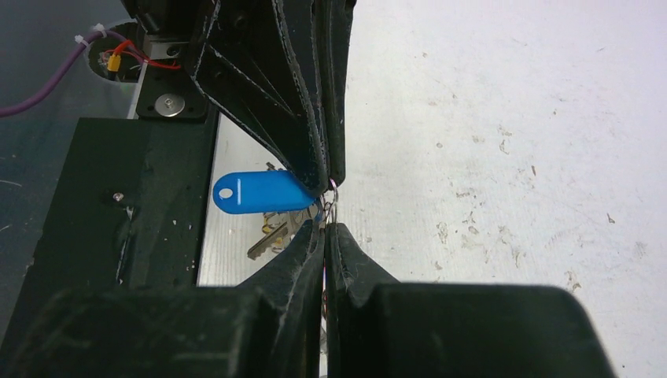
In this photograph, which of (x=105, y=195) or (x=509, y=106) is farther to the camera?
(x=509, y=106)

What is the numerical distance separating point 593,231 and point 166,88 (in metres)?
0.478

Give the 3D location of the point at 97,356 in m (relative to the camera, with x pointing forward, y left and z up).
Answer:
(0.030, 0.021, -0.015)

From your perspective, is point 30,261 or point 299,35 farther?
point 30,261

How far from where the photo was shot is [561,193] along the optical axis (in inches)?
14.61

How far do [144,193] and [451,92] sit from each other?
357 millimetres

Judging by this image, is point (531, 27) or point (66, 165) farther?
point (531, 27)

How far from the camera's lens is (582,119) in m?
0.422

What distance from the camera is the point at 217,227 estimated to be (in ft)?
1.031

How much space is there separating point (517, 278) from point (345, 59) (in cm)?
28.5

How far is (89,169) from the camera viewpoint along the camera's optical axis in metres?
0.320

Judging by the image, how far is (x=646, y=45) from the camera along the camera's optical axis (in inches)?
19.60

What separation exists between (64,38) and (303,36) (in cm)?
40.9

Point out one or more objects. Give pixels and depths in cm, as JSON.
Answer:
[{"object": "blue tag", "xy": [260, 193], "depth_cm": 15.8}]

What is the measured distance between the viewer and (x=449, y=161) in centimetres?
37.3

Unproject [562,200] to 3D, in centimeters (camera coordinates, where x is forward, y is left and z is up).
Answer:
(36.7, -25.2, -1.3)

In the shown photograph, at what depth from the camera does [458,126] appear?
39.5 centimetres

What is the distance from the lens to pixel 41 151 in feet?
1.065
